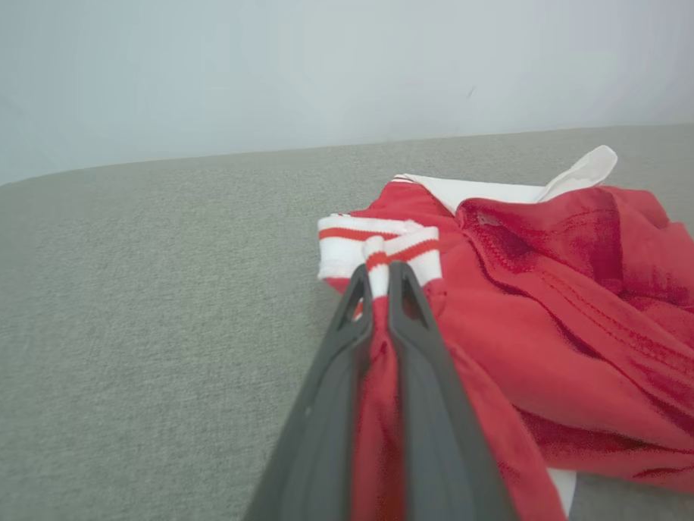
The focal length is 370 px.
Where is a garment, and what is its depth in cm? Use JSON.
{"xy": [679, 389], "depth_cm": 12.9}
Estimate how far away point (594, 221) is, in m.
0.18
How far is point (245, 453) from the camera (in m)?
0.15
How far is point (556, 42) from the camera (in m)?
0.51
